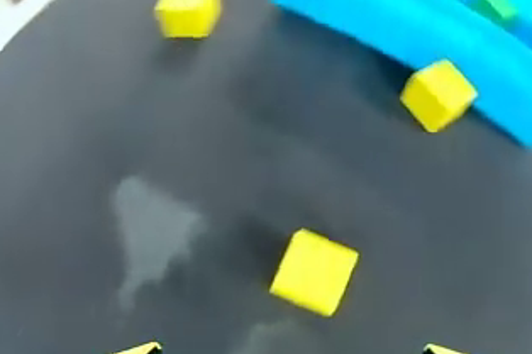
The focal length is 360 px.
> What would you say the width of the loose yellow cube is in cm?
3.3 cm
